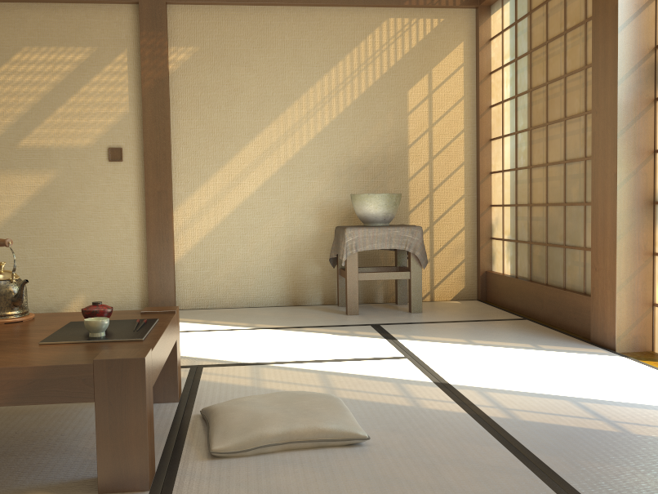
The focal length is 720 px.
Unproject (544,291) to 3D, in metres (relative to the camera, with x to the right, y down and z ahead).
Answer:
(1.34, 0.28, 4.48)

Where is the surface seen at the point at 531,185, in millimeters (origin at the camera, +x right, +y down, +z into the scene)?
(1335, -403, 4773)

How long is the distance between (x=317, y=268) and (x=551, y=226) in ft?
5.90

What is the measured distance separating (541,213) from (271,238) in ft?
6.46

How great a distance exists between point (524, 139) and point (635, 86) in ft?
4.56

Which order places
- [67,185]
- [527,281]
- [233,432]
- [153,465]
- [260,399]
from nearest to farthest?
[153,465], [233,432], [260,399], [527,281], [67,185]

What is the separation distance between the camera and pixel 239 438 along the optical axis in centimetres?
213

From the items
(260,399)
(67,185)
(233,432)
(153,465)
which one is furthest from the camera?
(67,185)

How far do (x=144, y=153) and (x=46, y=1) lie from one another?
126cm

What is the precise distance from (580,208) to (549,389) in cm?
158

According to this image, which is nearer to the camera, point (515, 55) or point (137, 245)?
point (515, 55)

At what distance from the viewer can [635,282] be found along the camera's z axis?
3.55m

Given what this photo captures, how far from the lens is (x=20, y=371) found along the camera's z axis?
1.82 m

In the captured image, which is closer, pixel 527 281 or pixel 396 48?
pixel 527 281

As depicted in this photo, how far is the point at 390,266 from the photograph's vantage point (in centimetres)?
536

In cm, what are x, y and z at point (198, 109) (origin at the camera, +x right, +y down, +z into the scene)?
(-96, -101, 533)

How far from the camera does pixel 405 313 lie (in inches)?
194

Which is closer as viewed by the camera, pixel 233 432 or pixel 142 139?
pixel 233 432

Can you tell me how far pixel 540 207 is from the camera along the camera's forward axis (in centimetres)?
465

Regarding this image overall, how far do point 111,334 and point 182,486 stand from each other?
0.57 metres

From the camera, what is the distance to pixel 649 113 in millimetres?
3513

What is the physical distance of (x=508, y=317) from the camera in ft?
15.3

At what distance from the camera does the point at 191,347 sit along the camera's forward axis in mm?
3831
